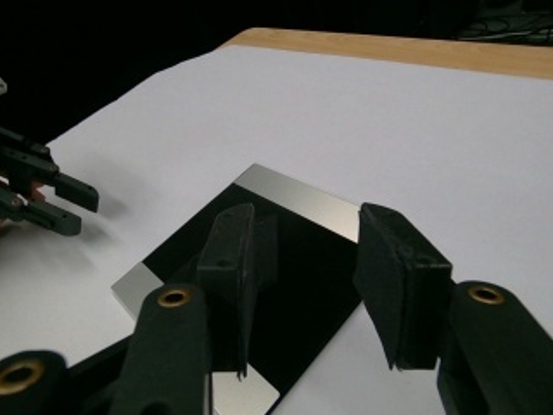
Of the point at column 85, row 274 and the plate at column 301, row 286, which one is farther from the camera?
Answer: The point at column 85, row 274 is further.
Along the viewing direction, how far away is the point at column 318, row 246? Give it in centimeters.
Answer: I'd estimate 26.0 cm.
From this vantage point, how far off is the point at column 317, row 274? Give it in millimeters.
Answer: Somewhere near 244 mm.
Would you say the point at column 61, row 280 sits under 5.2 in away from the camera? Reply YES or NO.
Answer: NO
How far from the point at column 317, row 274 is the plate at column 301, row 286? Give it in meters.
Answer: Looks like 0.013 m.
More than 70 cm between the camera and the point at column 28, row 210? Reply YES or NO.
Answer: NO
